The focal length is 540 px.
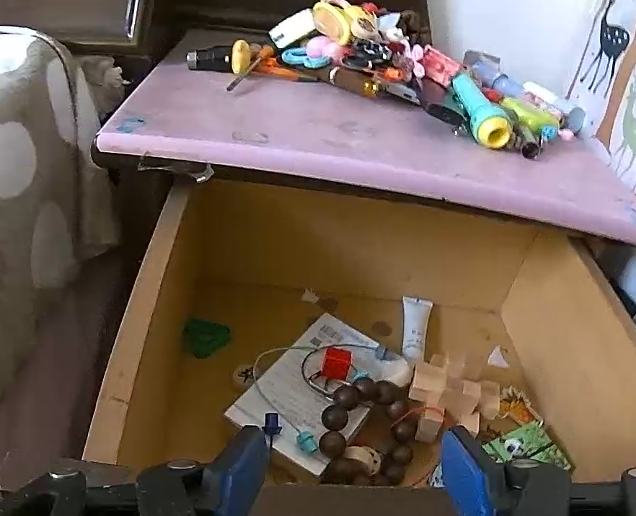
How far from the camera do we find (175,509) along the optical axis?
0.078m

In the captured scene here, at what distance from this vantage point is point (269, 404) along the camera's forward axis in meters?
0.388

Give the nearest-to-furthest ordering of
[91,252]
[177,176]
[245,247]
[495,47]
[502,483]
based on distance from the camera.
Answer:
1. [502,483]
2. [177,176]
3. [91,252]
4. [245,247]
5. [495,47]

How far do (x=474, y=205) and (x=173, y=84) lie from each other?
0.921 ft

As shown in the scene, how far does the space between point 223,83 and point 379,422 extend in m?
0.327

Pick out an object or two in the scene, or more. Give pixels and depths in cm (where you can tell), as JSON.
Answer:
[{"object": "white tube", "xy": [415, 326], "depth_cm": 52.1}, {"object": "green card", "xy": [526, 452]}, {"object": "dark bead bracelet", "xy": [367, 427]}, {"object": "leaflet", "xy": [288, 398], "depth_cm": 39.6}]

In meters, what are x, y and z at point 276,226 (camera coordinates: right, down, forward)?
(-0.040, -0.030, 0.519)

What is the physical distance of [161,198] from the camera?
1.324 ft

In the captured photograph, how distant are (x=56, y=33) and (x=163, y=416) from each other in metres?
0.393

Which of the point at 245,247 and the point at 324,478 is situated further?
the point at 245,247

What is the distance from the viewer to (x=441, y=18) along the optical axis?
684 mm

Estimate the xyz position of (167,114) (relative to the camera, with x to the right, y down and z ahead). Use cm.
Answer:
(-11.5, -11.0, 39.2)

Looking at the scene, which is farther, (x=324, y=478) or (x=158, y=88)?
(x=158, y=88)

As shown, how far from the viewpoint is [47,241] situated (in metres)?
0.389

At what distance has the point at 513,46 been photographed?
70.2cm

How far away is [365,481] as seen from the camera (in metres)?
0.356

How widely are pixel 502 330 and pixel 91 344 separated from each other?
420mm

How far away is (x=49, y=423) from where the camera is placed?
0.362m
